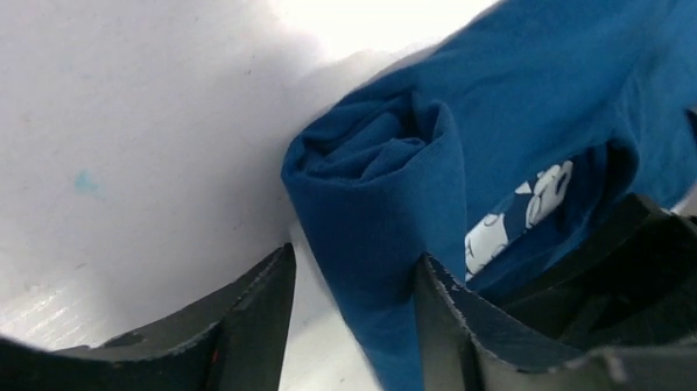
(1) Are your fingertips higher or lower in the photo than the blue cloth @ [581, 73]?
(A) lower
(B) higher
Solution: A
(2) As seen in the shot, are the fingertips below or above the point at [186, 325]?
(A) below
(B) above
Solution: B
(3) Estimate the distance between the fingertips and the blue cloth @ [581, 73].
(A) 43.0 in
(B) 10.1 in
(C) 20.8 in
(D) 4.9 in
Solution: D
